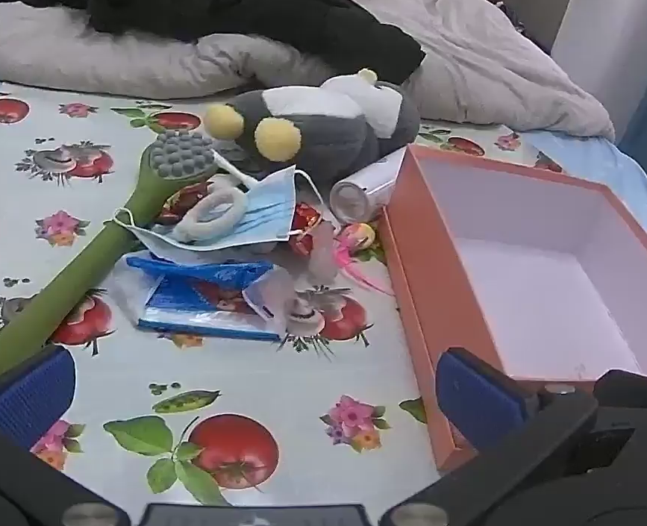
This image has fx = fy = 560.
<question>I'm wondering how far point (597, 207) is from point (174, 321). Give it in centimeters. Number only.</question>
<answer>56.9</answer>
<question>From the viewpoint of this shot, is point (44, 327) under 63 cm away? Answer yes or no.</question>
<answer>yes</answer>
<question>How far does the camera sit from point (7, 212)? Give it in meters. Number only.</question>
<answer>0.540</answer>
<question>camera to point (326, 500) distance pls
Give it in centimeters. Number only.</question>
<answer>39.9</answer>
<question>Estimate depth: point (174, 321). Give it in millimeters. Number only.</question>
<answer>487</answer>
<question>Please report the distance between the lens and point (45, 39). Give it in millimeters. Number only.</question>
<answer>773</answer>
